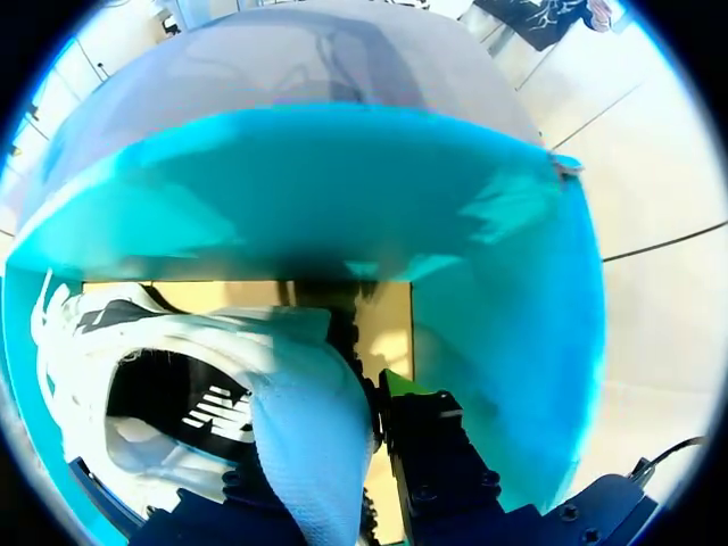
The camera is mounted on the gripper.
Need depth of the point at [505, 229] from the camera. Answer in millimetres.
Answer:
It's about 67 mm away.
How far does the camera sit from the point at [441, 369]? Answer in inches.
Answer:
It's roughly 4.6 in from the lens.
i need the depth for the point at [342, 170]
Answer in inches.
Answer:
It's about 1.8 in away.
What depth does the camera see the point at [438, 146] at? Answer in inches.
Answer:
Its depth is about 1.5 in.
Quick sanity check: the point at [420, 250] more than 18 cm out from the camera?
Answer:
no
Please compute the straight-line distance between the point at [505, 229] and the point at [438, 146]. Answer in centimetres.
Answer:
roughly 4.5 cm
